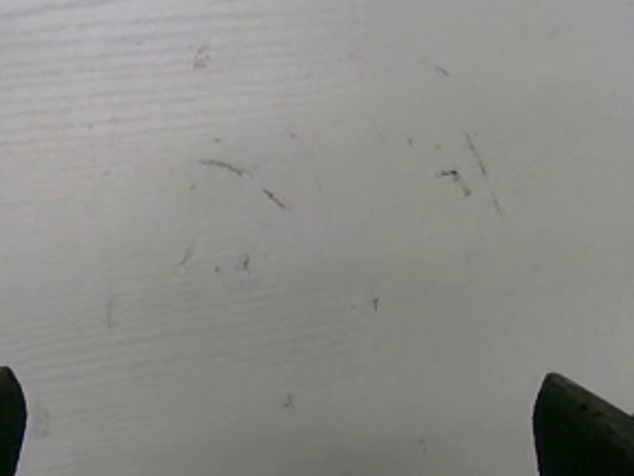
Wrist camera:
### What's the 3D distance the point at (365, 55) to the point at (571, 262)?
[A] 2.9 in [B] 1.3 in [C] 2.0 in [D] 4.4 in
[D] 4.4 in

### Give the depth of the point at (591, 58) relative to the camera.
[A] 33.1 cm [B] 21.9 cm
[A] 33.1 cm

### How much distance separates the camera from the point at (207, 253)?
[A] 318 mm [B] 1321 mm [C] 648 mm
[A] 318 mm

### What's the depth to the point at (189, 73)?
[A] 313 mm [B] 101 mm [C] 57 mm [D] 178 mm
[A] 313 mm

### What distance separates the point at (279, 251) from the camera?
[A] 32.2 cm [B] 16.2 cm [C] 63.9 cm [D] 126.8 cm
[A] 32.2 cm

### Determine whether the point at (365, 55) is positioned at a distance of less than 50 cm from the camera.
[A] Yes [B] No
[A] Yes

